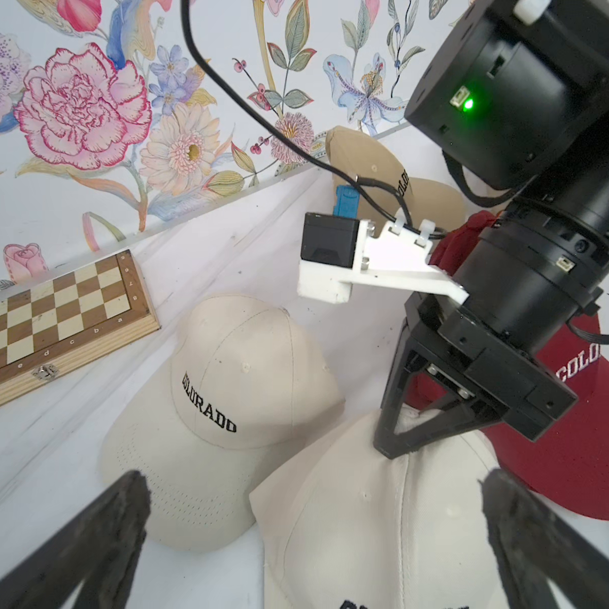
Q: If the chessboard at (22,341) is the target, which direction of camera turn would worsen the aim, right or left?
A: Right
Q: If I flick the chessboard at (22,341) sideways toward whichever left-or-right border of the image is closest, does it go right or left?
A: Left
